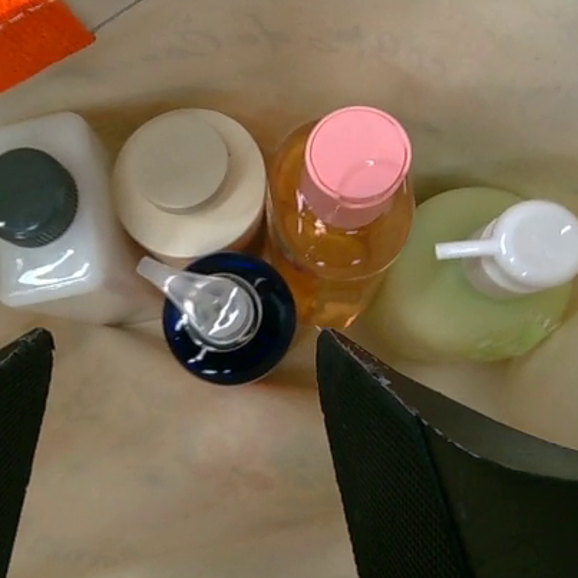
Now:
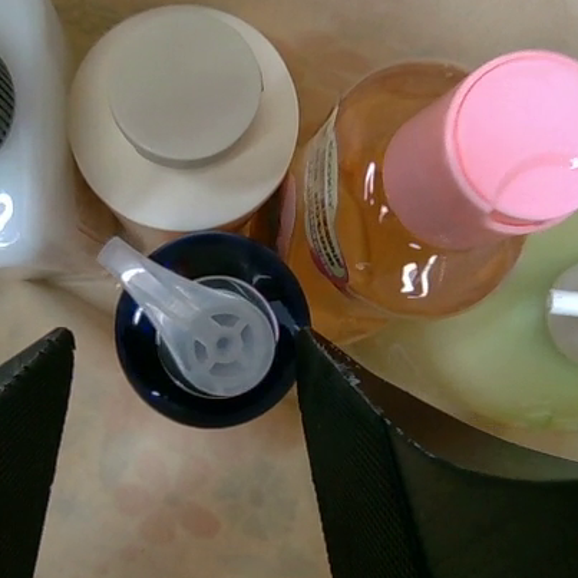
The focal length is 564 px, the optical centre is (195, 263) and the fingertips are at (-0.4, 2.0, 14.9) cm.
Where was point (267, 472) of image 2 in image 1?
[310, 444]
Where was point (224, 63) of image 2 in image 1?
[203, 142]
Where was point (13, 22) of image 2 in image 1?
[70, 146]
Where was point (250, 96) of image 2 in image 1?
[221, 160]
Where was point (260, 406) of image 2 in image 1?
[267, 363]
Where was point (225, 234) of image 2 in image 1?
[227, 251]
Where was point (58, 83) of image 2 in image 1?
[103, 176]
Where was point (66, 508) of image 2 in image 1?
[155, 482]
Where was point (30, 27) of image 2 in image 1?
[81, 147]
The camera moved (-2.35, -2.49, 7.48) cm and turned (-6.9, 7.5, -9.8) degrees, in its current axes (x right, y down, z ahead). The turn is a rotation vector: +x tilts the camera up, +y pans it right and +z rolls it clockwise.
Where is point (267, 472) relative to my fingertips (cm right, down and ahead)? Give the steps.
Same point in image 1: (310, 444)
Lens distortion: small
Without the rotation = (310, 444) rotated by (6.9, -7.5, 9.8) degrees = (207, 380)
Disparity in y = 380 − 472 = -92 px
Pixels from centre = 380 − 263 = 117 px
Depth = (focal length × move down − pixels from centre × move ahead) ÷ disparity = (564 × (-2.49) − 117 × 7.48) ÷ (-92) = (-1404.36 − 875.16) ÷ (-92) = -2279.52 ÷ (-92) = 24.8 cm
Right of the camera = (x − centre x) × depth ÷ focal length = (267 − 195) × 24.8 ÷ 564 = 3.2 cm
Down from the camera = (y − centre y) × depth ÷ focal length = (472 − 263) × 24.8 ÷ 564 = 9.2 cm
From the fingertips = (right, down, depth) − fingertips = (3.2, 9.2, 24.8) − (-0.4, 2.0, 14.9) = (3.6, 7.2, 9.9) cm
Between the fingers? no
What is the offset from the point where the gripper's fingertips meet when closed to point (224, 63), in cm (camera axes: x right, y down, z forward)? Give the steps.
Same point in image 1: (203, 142)
Lens distortion: small
Without the rotation = (203, 142) rotated by (6.9, -7.5, 9.8) degrees = (155, 65)
Disparity in x = 155 − 224 = -69 px
Pixels from centre = 155 − 195 = -40 px
Depth = (focal length × move right − pixels from centre × move ahead) ÷ disparity = (564 × (-2.35) − (-40) × 7.48) ÷ (-69) = (-1325.4 − (-299.2)) ÷ (-69) = -1026.2 ÷ (-69) = 14.9 cm
Right of the camera = (x − centre x) × depth ÷ focal length = (224 − 195) × 14.9 ÷ 564 = 0.8 cm
Down from the camera = (y − centre y) × depth ÷ focal length = (63 − 263) × 14.9 ÷ 564 = -5.3 cm
From the fingertips = (right, down, depth) − fingertips = (0.8, -5.3, 14.9) − (-0.4, 2.0, 14.9) = (1.2, -7.3, 0.0) cm
Between the fingers? no
